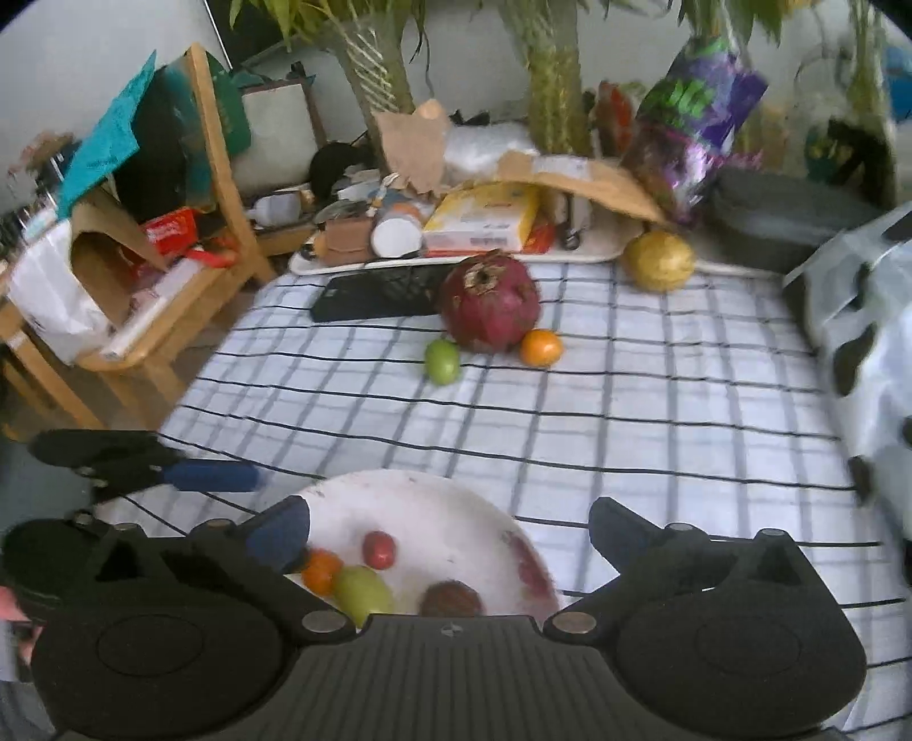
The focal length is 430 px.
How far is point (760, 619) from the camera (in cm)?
4.4
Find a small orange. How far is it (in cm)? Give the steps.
Position in the image: (542, 348)
Edge pixels: (520, 348), (563, 348)
Apparent size = 563 - 520 = 43 px
True size ≈ 3.2 cm
Distance = focal length × true size / apparent size = 430 × 3.2 / 43 = 32.0 cm
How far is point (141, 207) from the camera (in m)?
0.756
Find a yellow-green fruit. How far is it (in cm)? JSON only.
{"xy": [660, 261], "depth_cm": 31.1}
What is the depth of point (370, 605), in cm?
19.5
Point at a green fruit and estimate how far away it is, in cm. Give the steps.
Position in the image: (442, 356)
Edge pixels: (442, 338), (442, 385)
Apparent size = 385 - 338 = 47 px
True size ≈ 3.6 cm
Distance = focal length × true size / apparent size = 430 × 3.6 / 47 = 32.9 cm
